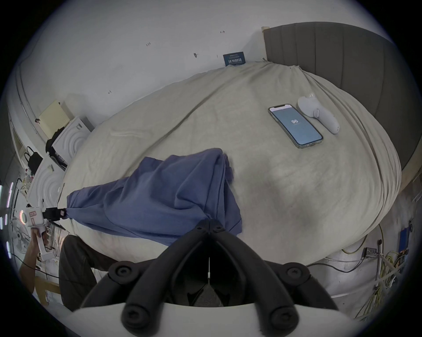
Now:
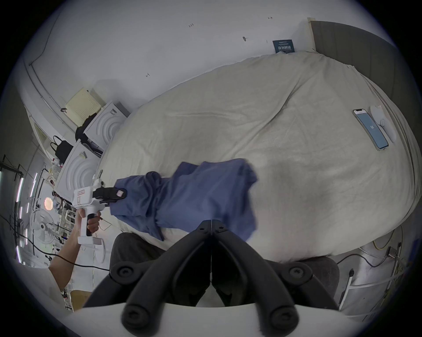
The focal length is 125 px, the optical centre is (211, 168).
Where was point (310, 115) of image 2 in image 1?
[205, 124]
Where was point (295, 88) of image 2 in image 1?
[208, 98]
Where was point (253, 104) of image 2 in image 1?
[161, 122]
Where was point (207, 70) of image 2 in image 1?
[160, 87]
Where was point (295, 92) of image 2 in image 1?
[204, 102]
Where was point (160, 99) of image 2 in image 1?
[115, 117]
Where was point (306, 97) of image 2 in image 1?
[212, 106]
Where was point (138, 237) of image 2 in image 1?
[79, 238]
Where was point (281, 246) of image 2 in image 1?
[139, 251]
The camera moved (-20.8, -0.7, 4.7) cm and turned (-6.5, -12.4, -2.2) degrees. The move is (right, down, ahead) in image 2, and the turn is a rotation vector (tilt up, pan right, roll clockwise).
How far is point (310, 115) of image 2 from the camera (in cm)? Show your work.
Same point in image 1: (205, 124)
Lens distortion: too large to triangulate
Depth ~ 24.1 cm
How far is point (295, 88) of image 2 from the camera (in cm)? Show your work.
Same point in image 1: (208, 98)
Lens distortion: too large to triangulate
Depth ~ 30.0 cm
